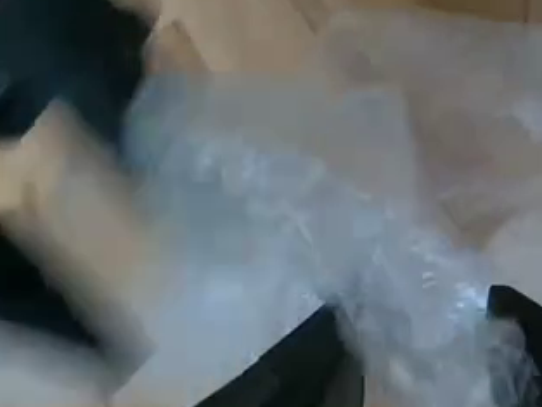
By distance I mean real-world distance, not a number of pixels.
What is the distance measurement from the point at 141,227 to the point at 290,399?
288mm

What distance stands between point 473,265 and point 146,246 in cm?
18.2

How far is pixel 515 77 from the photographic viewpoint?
29.7 centimetres

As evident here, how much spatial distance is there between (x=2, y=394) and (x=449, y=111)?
11.26 inches

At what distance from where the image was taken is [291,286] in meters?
0.282

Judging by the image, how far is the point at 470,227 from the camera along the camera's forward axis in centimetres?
26.8

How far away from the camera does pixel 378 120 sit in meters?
0.316

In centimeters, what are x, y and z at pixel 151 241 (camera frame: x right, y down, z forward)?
(-6.5, 2.2, 33.4)

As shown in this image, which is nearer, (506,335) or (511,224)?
(506,335)

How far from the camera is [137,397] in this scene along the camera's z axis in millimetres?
297

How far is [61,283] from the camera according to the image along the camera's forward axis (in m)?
0.188

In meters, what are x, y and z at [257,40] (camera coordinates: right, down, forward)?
(-0.007, -0.107, 0.379)

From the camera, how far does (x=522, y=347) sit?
0.080 metres

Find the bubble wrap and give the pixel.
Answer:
[423,312]

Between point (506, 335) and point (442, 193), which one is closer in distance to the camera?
point (506, 335)

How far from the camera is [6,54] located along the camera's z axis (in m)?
0.150

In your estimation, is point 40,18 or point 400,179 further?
point 400,179

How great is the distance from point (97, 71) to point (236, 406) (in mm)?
115
